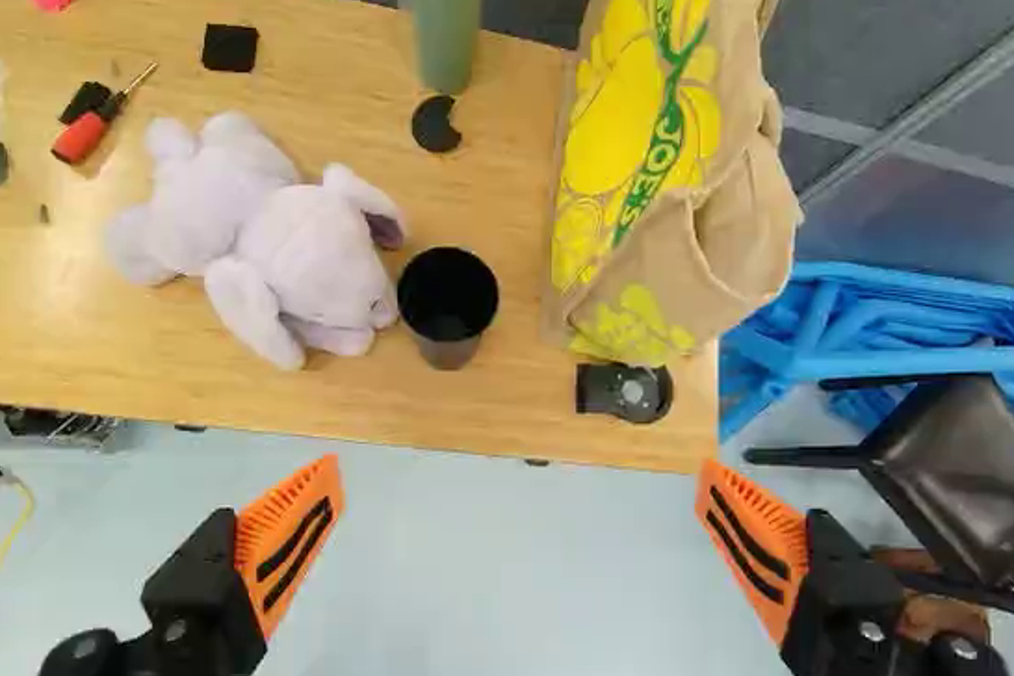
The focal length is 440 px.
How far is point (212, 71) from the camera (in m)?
0.56
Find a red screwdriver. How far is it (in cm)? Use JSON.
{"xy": [90, 132], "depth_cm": 49.9}
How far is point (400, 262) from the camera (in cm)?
54.9
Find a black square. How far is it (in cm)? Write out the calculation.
Pixel: (229, 45)
Opposite edges: (203, 46), (257, 50)
Apparent size = sqrt((257 - 203)^2 + (50 - 46)^2) = 54 px
True size: about 6.7 cm
Depth = focal length * true size / apparent size = 440 * 6.7 / 54 = 54.6 cm
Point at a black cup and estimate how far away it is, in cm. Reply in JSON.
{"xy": [446, 298], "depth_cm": 48.7}
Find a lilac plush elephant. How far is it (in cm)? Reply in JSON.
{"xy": [277, 246], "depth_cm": 36.2}
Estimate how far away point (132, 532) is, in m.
1.03
